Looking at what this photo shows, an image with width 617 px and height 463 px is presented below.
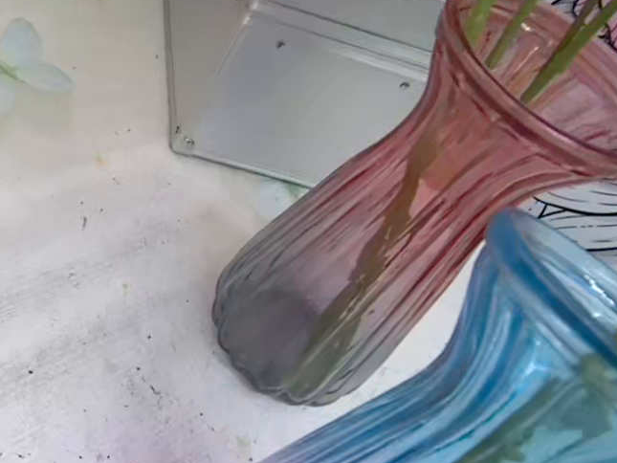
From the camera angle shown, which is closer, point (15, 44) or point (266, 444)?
point (266, 444)

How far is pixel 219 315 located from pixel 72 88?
21.4 centimetres

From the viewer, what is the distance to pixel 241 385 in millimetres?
409

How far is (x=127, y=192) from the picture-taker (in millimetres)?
455

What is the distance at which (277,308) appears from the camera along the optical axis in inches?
15.42

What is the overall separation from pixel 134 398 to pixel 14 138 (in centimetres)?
20.0

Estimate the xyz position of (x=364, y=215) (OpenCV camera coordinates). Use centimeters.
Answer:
(2.3, -0.7, 35.7)

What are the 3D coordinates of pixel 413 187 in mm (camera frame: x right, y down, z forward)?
(42, -19, 334)

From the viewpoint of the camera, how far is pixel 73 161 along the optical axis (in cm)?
44.5

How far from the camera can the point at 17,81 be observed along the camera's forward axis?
18.14 inches

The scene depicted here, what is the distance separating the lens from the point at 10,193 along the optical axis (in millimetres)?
397

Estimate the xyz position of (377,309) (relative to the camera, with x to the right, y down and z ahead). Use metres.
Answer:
(0.030, 0.039, 0.370)

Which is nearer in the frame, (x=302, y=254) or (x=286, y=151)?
(x=302, y=254)

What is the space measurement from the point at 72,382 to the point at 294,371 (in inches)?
5.15

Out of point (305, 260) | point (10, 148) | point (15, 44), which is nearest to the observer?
point (305, 260)

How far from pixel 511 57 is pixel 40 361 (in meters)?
0.268

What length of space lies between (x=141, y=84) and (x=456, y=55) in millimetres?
312

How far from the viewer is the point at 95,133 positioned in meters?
0.472

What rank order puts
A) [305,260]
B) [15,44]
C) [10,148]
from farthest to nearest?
[15,44] → [10,148] → [305,260]

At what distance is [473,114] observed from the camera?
289 mm

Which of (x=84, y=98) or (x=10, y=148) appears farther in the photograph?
(x=84, y=98)

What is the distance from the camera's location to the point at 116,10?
1.885 feet

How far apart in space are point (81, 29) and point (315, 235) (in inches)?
11.91
